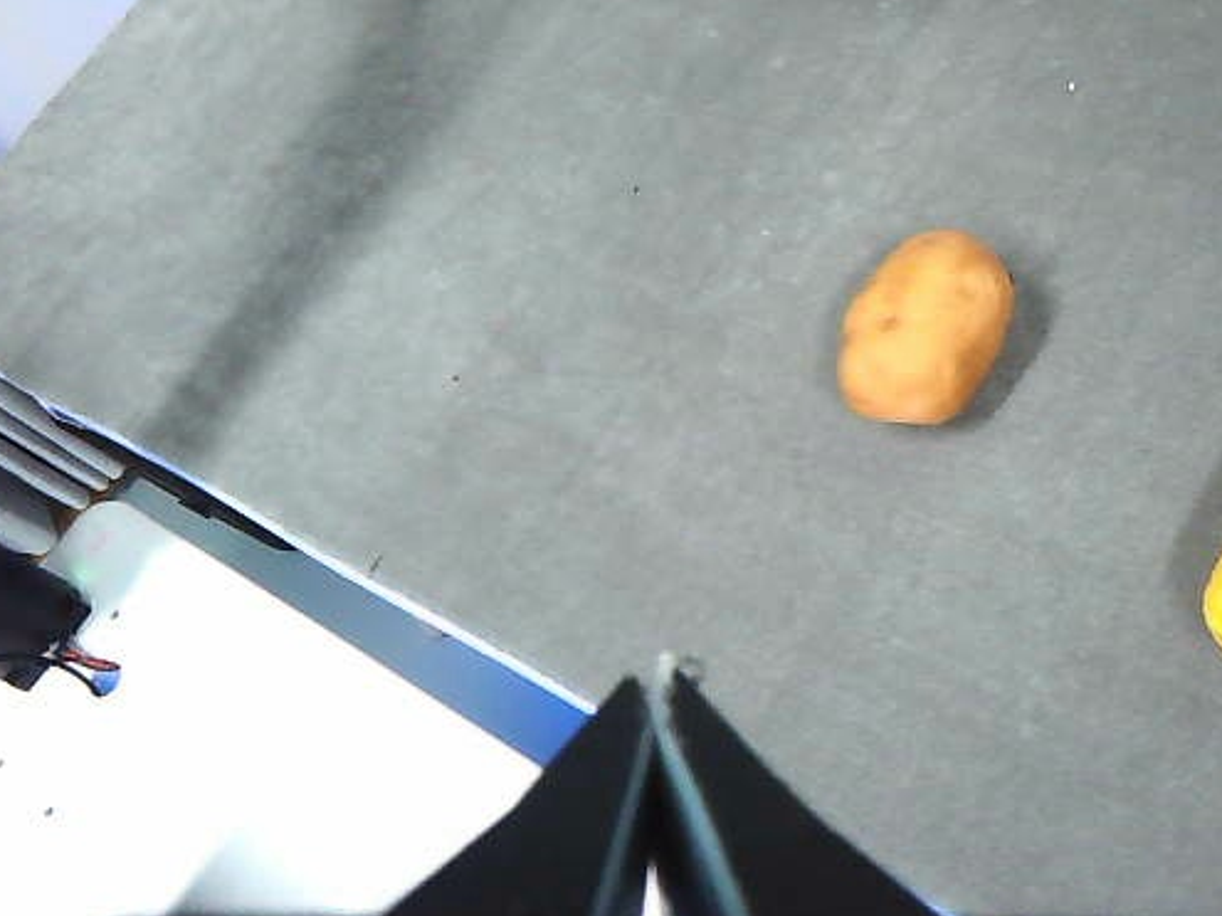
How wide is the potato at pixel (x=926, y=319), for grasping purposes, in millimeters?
61
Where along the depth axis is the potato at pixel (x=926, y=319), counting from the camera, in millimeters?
440
